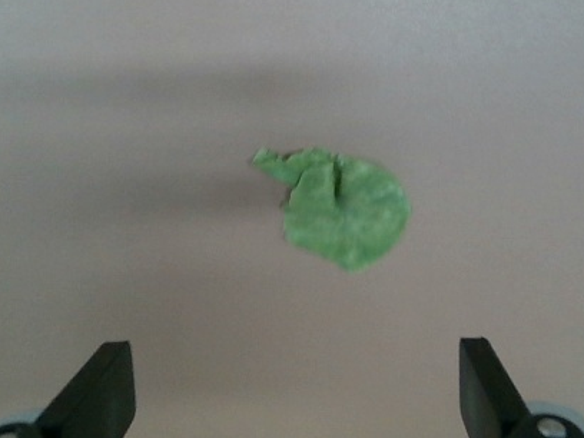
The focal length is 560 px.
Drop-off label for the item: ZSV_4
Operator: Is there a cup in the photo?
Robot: No, there is no cup in view.
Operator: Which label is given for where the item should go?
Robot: ZSV_4
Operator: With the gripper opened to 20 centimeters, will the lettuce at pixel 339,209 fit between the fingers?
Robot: Yes.
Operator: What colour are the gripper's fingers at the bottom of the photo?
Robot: Black
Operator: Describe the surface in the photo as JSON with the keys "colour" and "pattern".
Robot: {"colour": "greyish beige", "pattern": "plain"}
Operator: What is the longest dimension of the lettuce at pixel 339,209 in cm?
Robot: 14.2
